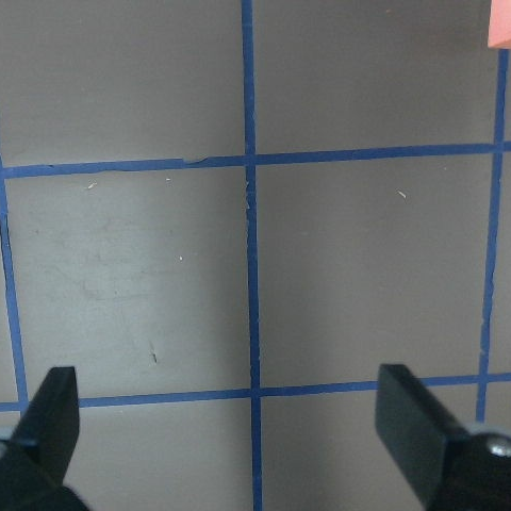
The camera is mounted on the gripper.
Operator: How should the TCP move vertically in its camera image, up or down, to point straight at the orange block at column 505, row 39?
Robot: up
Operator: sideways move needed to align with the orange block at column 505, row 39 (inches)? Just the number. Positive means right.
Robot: 9.1
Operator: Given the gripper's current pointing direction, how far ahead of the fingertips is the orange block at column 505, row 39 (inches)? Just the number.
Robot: 10.8
